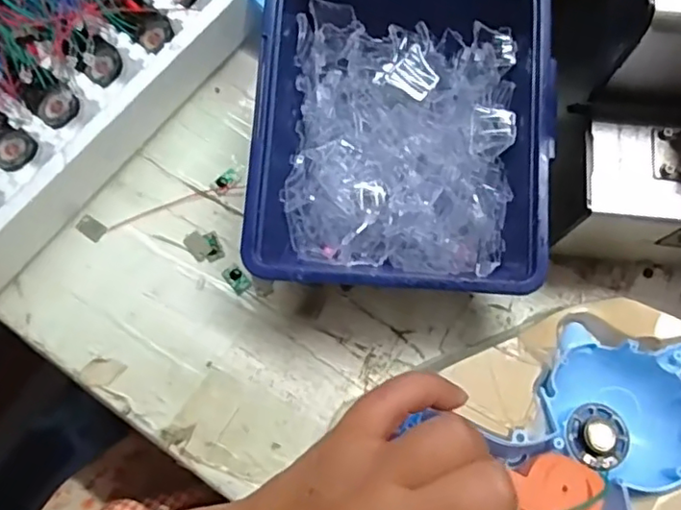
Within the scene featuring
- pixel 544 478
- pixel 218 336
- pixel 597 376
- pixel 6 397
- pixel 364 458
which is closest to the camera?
pixel 364 458

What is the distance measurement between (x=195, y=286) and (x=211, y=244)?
25 millimetres

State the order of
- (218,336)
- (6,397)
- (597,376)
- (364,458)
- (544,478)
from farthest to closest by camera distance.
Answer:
(6,397) → (218,336) → (597,376) → (544,478) → (364,458)

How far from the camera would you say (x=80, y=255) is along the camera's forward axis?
13.54 inches

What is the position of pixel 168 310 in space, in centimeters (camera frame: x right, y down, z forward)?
(-9.1, 2.9, 33.2)

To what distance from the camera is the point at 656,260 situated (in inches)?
13.10

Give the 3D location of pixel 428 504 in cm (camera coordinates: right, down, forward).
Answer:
(2.9, 8.2, 19.9)

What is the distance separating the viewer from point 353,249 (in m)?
0.316

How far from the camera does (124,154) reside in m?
0.349

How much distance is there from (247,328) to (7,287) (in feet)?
0.427

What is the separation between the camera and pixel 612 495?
0.842 ft

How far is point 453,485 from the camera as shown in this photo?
199 millimetres

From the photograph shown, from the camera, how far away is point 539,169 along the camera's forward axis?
0.284m

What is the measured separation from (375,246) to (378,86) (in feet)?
0.285

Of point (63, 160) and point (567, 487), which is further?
point (63, 160)

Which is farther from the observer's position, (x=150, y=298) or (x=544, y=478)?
(x=150, y=298)

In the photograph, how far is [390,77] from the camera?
0.318 meters

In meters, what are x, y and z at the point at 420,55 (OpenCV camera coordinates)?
(0.044, -0.109, 0.320)

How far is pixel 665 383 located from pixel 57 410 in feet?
2.971

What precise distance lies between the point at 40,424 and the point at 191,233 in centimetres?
75.8

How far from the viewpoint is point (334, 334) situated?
0.327 meters

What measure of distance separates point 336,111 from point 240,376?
149 mm

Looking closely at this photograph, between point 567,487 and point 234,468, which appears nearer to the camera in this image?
point 567,487
